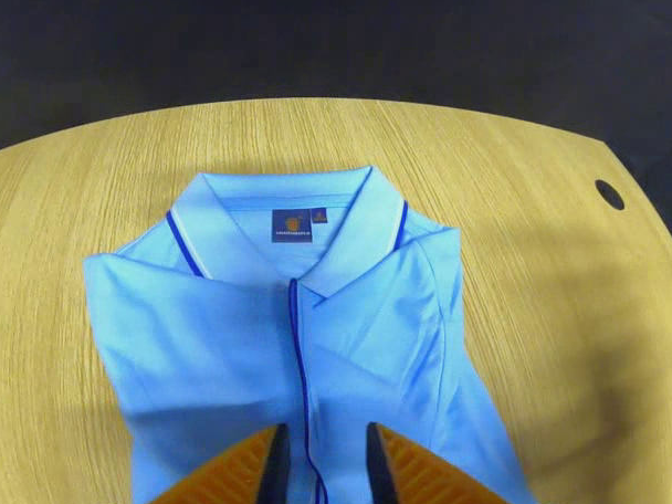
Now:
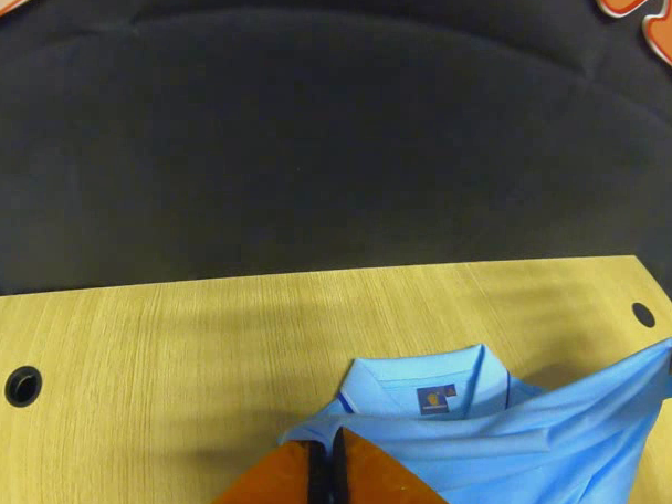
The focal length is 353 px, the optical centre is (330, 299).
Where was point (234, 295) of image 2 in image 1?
[107, 135]
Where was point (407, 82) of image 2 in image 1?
out of view
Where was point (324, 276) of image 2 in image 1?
[202, 109]
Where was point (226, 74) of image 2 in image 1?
out of view
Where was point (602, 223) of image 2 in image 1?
[556, 77]
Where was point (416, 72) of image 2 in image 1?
out of view
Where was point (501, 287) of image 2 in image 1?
[418, 126]
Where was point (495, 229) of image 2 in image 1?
[402, 52]
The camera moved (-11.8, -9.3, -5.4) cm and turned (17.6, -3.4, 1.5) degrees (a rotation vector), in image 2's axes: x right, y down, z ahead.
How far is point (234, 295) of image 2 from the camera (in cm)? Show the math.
Same point in image 1: (107, 135)
Lens distortion: too large to triangulate
Depth ≈ 41.2 cm
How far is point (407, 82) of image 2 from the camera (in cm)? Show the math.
Same point in image 1: out of view, so can't triangulate
Depth ≈ 21.6 cm
